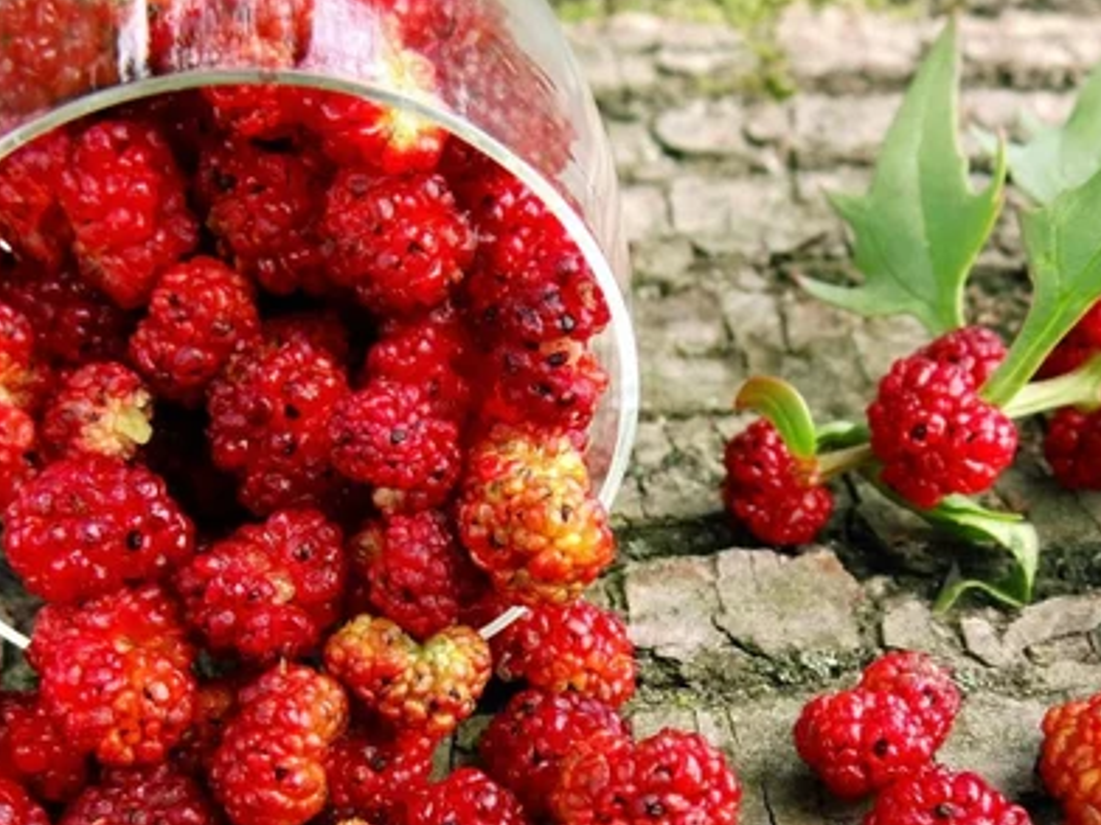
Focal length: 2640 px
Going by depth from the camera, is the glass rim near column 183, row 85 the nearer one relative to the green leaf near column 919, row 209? yes
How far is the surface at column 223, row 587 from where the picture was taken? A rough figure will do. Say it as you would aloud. one hundred ninety-seven millimetres
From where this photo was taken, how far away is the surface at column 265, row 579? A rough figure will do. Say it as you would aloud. one hundred ninety-eight millimetres
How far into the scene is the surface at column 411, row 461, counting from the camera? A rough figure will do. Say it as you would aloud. one hundred ninety-five millimetres
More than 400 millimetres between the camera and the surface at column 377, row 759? no
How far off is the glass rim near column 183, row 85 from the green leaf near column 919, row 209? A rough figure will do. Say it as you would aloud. eighty-one millimetres
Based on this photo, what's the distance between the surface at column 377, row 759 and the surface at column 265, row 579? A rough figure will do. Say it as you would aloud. sixteen millimetres
